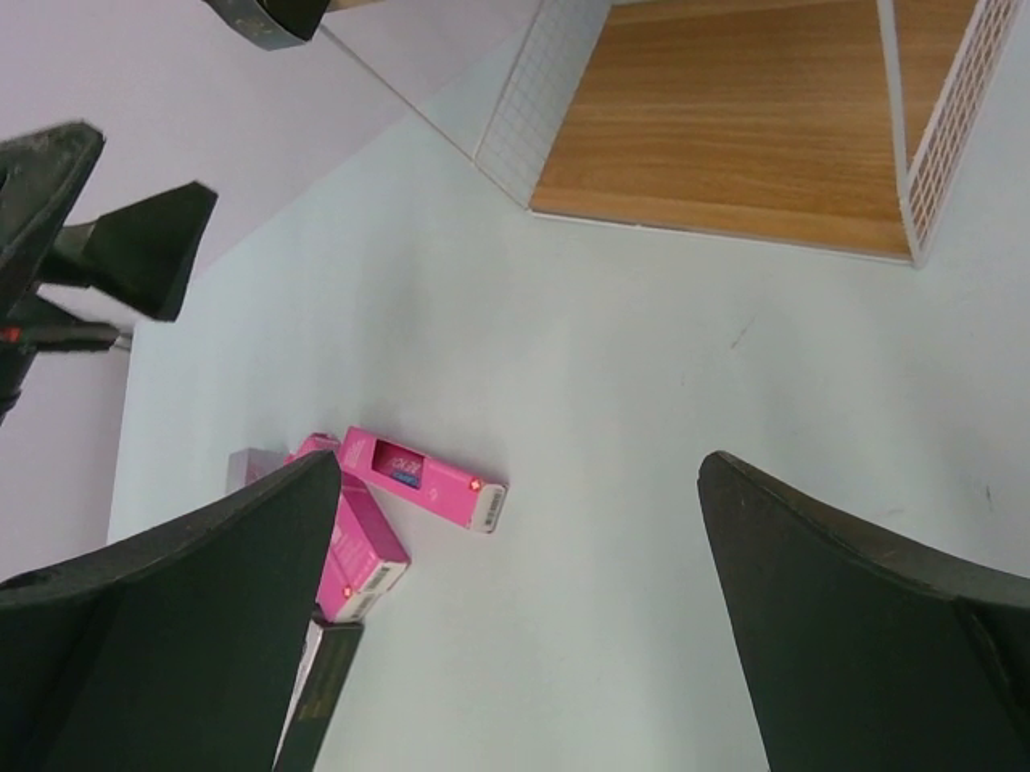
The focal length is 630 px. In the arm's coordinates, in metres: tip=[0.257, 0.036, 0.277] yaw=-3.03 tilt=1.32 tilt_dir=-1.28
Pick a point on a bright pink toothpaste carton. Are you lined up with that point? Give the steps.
Bright pink toothpaste carton: pixel (456, 494)
Where the gripper would land if lowered straight down: (795, 559)
Offset right in the picture ≈ -0.218 m
Offset up in the picture ≈ 0.059 m
Picture right, in the arm's axes = (cos(yaw), sin(yaw)) = (cos(-3.03), sin(-3.03)) = (-0.994, -0.111)
Picture up, in the arm's axes = (-sin(yaw), cos(yaw)) = (0.111, -0.994)
Move = offset right * picture right + offset up * picture up = -0.218 * (-0.994, -0.111) + 0.059 * (0.111, -0.994) = (0.223, -0.034) m
Goal = tip + move = (0.257, 0.036) + (0.223, -0.034) = (0.480, 0.002) m
Distance to move = sqrt(0.223^2 + (-0.034)^2) = 0.226 m
Lined up (within 0.02 m)? 0.226 >= 0.02, so no
